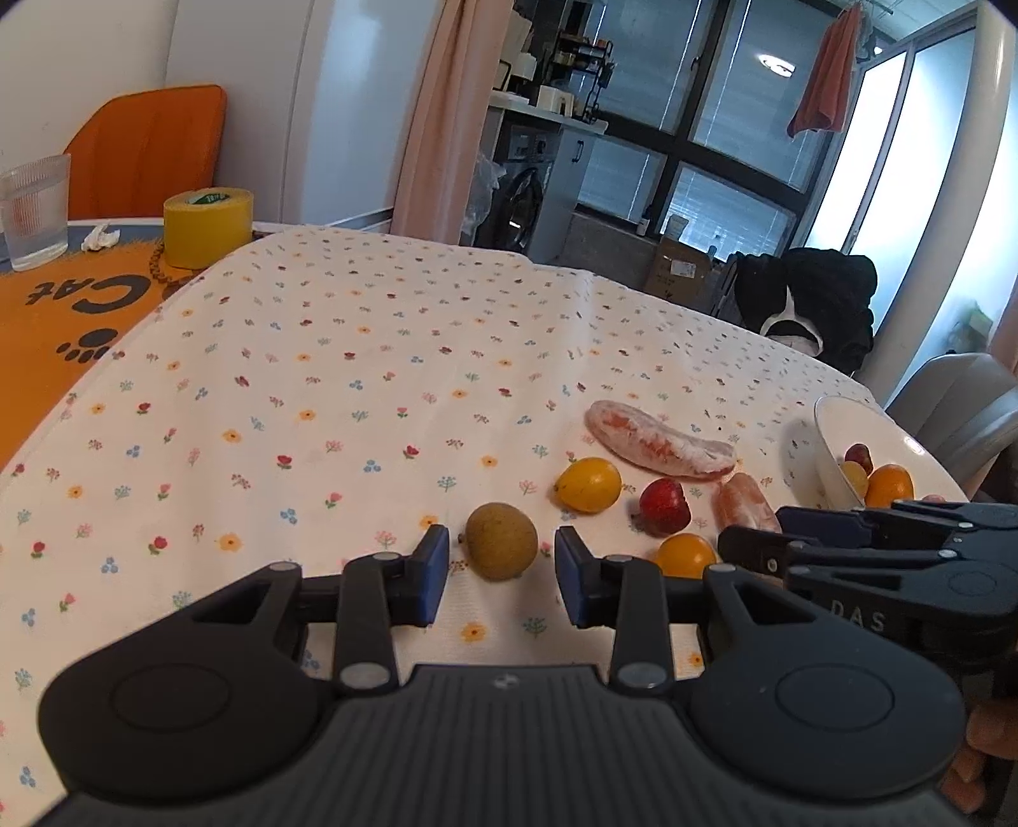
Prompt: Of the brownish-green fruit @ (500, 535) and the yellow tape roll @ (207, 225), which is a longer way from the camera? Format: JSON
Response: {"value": "yellow tape roll"}

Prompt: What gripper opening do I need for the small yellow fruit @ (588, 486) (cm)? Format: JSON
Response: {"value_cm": 2.6}

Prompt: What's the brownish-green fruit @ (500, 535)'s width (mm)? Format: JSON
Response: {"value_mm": 25}

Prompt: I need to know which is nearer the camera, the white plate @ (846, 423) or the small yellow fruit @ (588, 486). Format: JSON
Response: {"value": "small yellow fruit"}

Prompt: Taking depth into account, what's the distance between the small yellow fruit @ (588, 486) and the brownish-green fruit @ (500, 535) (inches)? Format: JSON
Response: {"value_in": 2.1}

